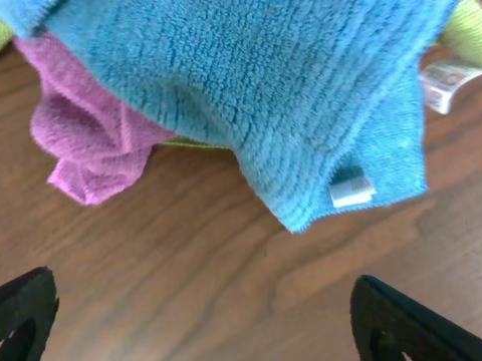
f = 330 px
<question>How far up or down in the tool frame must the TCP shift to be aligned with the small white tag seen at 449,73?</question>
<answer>up: 5.3 centimetres</answer>
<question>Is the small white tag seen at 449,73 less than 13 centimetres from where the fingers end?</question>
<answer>no</answer>
